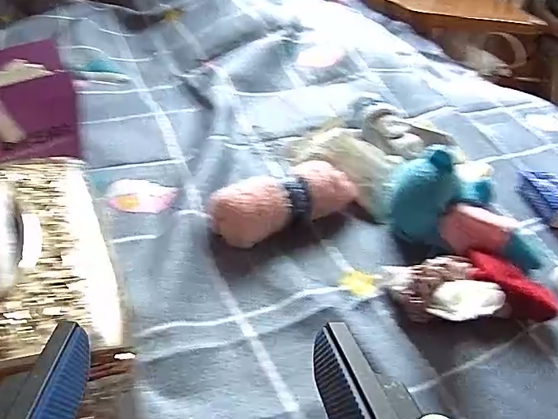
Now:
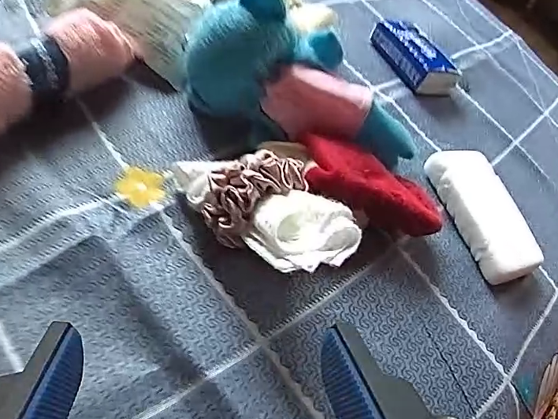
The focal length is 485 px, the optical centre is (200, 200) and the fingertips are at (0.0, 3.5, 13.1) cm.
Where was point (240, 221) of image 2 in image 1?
[425, 297]
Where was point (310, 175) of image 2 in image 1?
[470, 273]
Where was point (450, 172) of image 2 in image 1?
out of view
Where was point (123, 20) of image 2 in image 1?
[345, 170]
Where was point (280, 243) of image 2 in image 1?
[451, 306]
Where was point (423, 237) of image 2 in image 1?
[548, 322]
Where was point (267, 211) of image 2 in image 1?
[443, 290]
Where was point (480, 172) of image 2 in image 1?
out of view
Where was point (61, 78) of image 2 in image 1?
[308, 205]
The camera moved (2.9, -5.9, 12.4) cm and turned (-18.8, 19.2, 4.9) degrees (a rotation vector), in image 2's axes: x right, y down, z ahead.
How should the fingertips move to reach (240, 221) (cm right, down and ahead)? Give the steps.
Same point in image 1: (425, 297)
Lens distortion: too large to triangulate
Depth ~ 21.8 cm
Right of the camera = (x - centre x) * depth / focal length = (240 - 200) * 21.8 / 485 = 1.8 cm
Down from the camera = (y - centre y) * depth / focal length = (221 - 200) * 21.8 / 485 = 0.9 cm
From the fingertips = (right, down, depth) - fingertips = (1.8, 0.9, 21.8) - (0.0, 3.5, 13.1) = (1.8, -2.6, 8.7) cm
Would closing now pinch that exact spot? no
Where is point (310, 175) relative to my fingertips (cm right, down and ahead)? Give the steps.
Same point in image 1: (470, 273)
Lens distortion: too large to triangulate
Depth ~ 24.6 cm
Right of the camera = (x - centre x) * depth / focal length = (310 - 200) * 24.6 / 485 = 5.6 cm
Down from the camera = (y - centre y) * depth / focal length = (175 - 200) * 24.6 / 485 = -1.3 cm
From the fingertips = (right, down, depth) - fingertips = (5.6, -1.3, 24.6) - (0.0, 3.5, 13.1) = (5.6, -4.8, 11.5) cm
Would closing now pinch that exact spot? no
